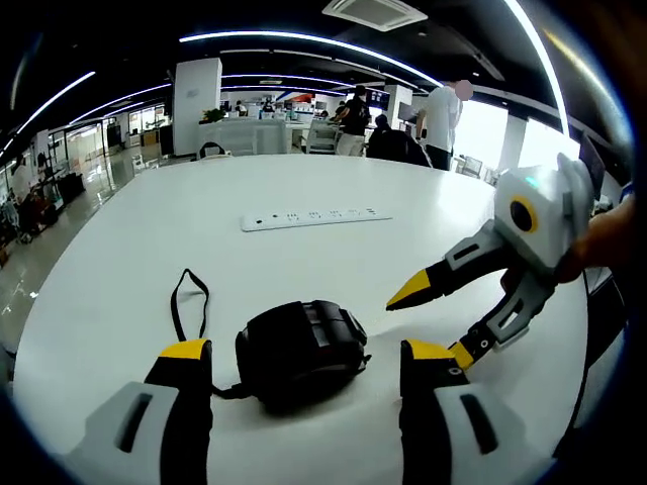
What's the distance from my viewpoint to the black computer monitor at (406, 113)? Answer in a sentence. The black computer monitor at (406, 113) sits 323.7 cm from the camera.
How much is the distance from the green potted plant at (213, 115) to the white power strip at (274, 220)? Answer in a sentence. A straight line from the green potted plant at (213, 115) to the white power strip at (274, 220) would be 325.4 cm long.
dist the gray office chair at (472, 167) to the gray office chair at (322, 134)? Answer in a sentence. The actual distance between the gray office chair at (472, 167) and the gray office chair at (322, 134) is close to 401.1 cm.
